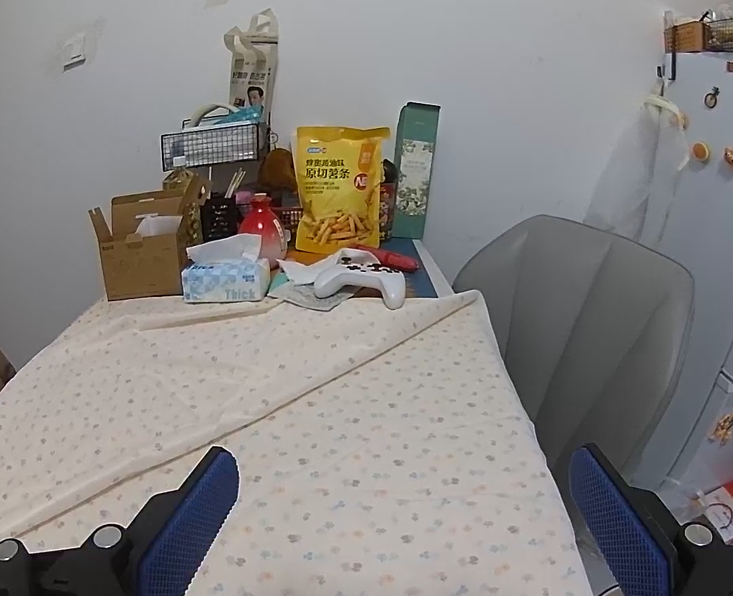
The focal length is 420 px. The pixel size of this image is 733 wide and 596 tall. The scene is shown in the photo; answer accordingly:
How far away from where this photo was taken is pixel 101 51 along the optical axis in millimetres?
887

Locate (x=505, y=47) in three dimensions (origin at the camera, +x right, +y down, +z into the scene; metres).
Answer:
(0.359, -0.691, 0.945)

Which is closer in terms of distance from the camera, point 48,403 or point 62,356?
point 48,403

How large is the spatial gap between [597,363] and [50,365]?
2.807ft

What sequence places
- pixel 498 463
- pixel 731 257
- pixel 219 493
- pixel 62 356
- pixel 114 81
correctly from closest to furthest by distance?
pixel 219 493
pixel 498 463
pixel 62 356
pixel 731 257
pixel 114 81

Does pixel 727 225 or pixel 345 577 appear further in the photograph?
pixel 727 225

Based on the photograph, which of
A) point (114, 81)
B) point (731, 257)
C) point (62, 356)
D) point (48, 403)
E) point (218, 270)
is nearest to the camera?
point (48, 403)

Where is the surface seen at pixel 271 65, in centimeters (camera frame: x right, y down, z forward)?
(-24.6, -58.2, 91.0)

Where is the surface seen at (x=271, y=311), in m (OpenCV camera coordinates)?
(-0.150, 0.020, 0.644)

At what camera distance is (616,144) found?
1039 millimetres

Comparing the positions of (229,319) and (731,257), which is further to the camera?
(731,257)

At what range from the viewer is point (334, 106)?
1.009 meters

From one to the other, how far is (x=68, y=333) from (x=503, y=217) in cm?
108.6

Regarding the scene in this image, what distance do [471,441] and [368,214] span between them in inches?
24.93

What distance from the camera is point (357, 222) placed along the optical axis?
3.006 ft

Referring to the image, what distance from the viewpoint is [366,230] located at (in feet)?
3.064

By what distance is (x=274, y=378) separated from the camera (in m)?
0.478

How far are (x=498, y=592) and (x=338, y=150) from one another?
2.735 ft

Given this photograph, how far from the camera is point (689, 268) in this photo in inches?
35.59

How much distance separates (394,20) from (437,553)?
1.128m

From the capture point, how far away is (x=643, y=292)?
55.7 cm

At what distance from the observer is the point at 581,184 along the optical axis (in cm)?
109.4

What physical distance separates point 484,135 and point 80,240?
1.240 meters
